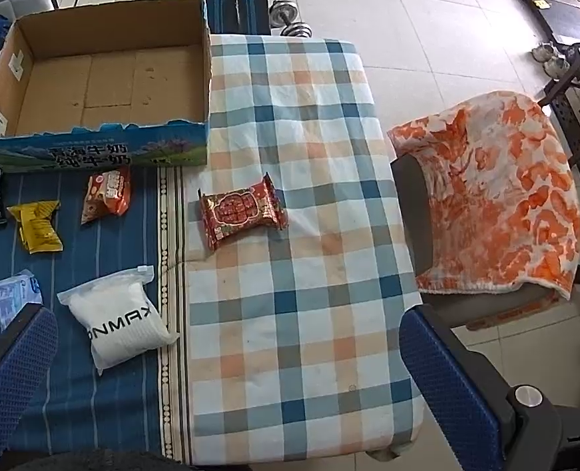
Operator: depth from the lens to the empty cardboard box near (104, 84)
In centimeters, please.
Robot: The camera is 58.1 cm from the empty cardboard box near (104, 84).
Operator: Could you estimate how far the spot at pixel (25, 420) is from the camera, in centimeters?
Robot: Close to 41.1 cm.
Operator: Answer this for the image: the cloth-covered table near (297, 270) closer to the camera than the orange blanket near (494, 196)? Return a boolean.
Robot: true
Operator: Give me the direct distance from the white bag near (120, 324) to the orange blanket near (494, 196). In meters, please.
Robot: Estimated: 0.606 m.
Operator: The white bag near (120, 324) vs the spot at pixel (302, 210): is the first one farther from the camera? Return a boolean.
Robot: false
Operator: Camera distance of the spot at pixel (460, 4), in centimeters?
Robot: I'd say 193.9 cm.
